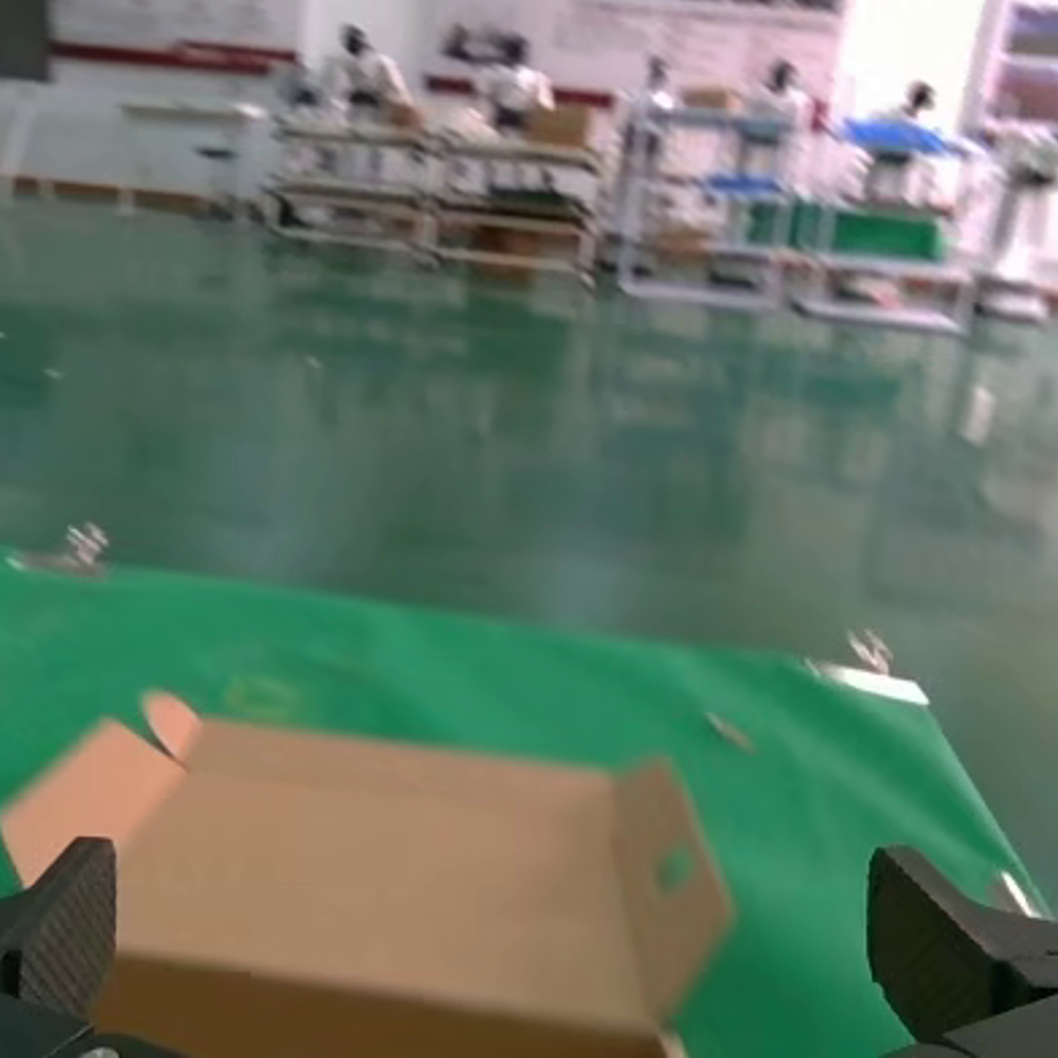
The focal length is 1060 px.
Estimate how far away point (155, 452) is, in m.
3.101
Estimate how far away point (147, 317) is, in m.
4.443
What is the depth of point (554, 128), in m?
5.679
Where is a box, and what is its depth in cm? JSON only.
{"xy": [336, 897], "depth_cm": 44.8}
